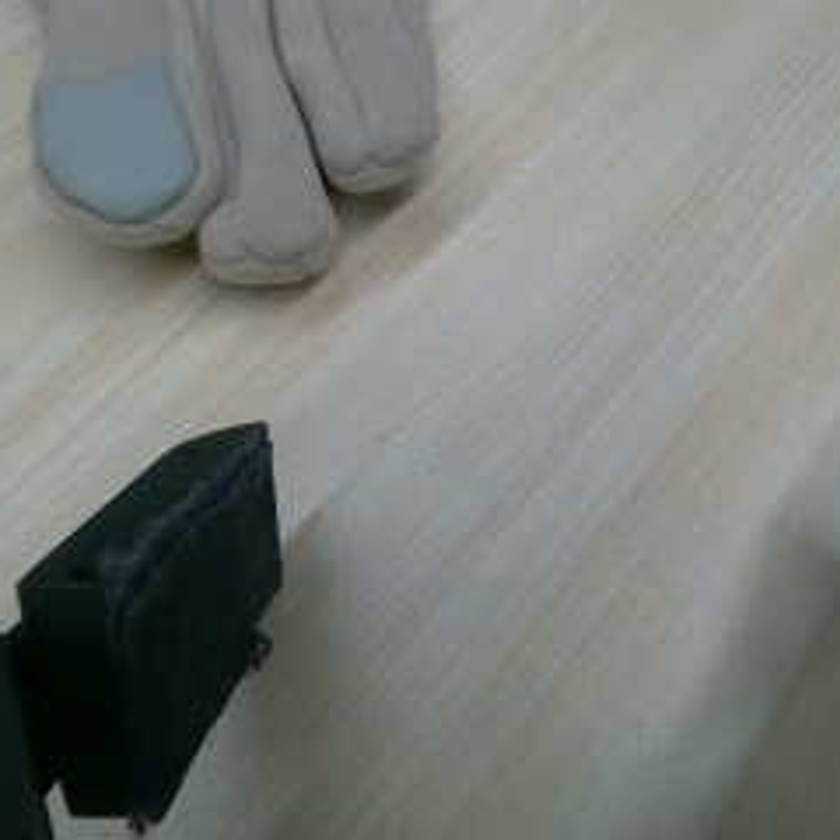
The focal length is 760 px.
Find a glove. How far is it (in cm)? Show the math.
Pixel: (208, 99)
Edge pixels: (33, 141), (432, 141)
Span in the image = 432 − 33 = 399 px
Real span ≈ 6.0 cm
Distance = focal length × real span / span in the image = 760 × 6.0 / 399 = 11.4 cm
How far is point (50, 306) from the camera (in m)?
0.124
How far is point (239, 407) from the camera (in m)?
0.116
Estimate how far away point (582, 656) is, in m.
0.099
